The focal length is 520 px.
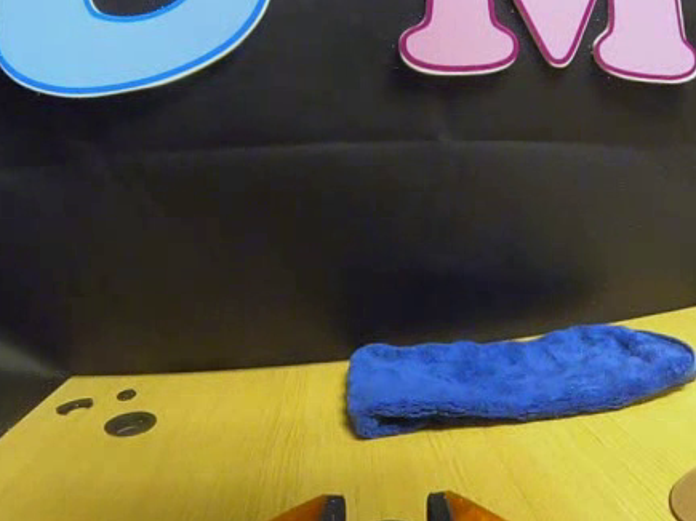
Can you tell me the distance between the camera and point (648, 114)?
46.6 centimetres

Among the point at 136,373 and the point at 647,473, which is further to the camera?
the point at 136,373

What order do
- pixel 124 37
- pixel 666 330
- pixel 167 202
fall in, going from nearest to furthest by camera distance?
pixel 124 37 → pixel 167 202 → pixel 666 330

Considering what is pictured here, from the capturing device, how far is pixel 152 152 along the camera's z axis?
17.81 inches

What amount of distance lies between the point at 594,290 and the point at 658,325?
10.7cm

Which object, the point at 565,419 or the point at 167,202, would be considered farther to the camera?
the point at 167,202

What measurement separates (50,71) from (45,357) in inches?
14.85

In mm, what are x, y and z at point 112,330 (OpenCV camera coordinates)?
(-268, 88, 534)

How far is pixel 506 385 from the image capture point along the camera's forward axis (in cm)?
43.4

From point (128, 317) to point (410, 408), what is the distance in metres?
0.326

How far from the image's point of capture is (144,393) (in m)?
0.539

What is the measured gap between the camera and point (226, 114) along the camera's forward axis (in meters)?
0.446

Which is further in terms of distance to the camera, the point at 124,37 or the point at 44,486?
the point at 124,37

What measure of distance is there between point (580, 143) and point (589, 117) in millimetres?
33

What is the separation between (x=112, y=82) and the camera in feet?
1.352

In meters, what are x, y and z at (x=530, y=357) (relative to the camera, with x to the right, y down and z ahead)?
(0.184, 0.112, 0.487)

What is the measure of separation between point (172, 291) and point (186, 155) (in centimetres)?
16.5

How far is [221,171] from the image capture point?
1.533 feet

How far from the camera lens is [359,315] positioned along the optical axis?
1.792 feet

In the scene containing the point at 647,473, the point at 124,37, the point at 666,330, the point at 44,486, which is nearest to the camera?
the point at 647,473

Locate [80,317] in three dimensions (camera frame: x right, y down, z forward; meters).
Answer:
(-0.303, 0.072, 0.522)

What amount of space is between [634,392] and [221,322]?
0.422 metres

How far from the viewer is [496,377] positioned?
17.93 inches
